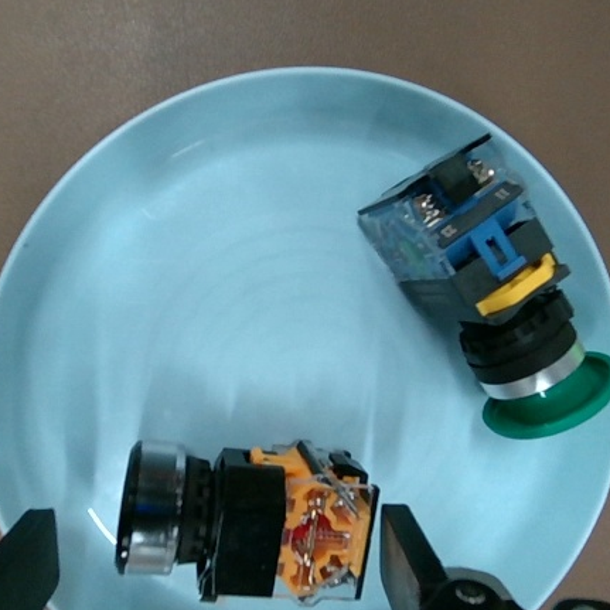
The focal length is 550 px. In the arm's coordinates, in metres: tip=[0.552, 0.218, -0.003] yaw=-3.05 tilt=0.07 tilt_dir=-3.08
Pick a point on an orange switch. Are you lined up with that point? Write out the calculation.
Orange switch: at (266, 532)
Spot straight below the gripper: (221, 519)
Offset right in the image ≈ 0.011 m
Offset up in the image ≈ 0.010 m (as if seen from straight overhead; perspective puts the point's pixel below the landing spot)
Image right, in the arm's axes = (cos(yaw), sin(yaw)) = (cos(-3.05), sin(-3.05)) = (-0.996, -0.091)
Image up, in the arm's axes = (-sin(yaw), cos(yaw)) = (0.091, -0.996)
Move = offset right × image right + offset up × image up = 0.011 × (-0.996, -0.091) + 0.010 × (0.091, -0.996) = (-0.010, -0.011) m
Goal = tip + move = (0.552, 0.218) + (-0.010, -0.011) = (0.542, 0.207) m
Distance to move = √((-0.010)² + (-0.011)²) = 0.015 m
Lined up (within 0.02 m)? 0.015 < 0.02, so yes
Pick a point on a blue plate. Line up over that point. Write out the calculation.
Blue plate: at (222, 278)
Spot straight below the gripper: (221, 519)
Offset right in the image ≈ 0.003 m
Offset up in the image ≈ 0.072 m
Image right, in the arm's axes = (cos(yaw), sin(yaw)) = (cos(-3.05), sin(-3.05)) = (-0.996, -0.091)
Image up, in the arm's axes = (-sin(yaw), cos(yaw)) = (0.091, -0.996)
Move = offset right × image right + offset up × image up = 0.003 × (-0.996, -0.091) + 0.072 × (0.091, -0.996) = (0.004, -0.072) m
Goal = tip + move = (0.552, 0.218) + (0.004, -0.072) = (0.556, 0.146) m
Distance to move = √(0.004² + (-0.072)²) = 0.072 m
Lined up before the move (within 0.02 m)? 0.072 ≥ 0.02, so no
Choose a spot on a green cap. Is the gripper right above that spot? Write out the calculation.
Green cap: at (552, 401)
Spot straight below the gripper: (221, 519)
Offset right in the image ≈ 0.090 m
Offset up in the image ≈ 0.038 m
Image right, in the arm's axes = (cos(yaw), sin(yaw)) = (cos(-3.05), sin(-3.05)) = (-0.996, -0.091)
Image up, in the arm's axes = (-sin(yaw), cos(yaw)) = (0.091, -0.996)
Move = offset right × image right + offset up × image up = 0.090 × (-0.996, -0.091) + 0.038 × (0.091, -0.996) = (-0.086, -0.046) m
Goal = tip + move = (0.552, 0.218) + (-0.086, -0.046) = (0.466, 0.172) m
Distance to move = √((-0.086)² + (-0.046)²) = 0.098 m
Lined up (within 0.02 m)? 0.098 ≥ 0.02, so no
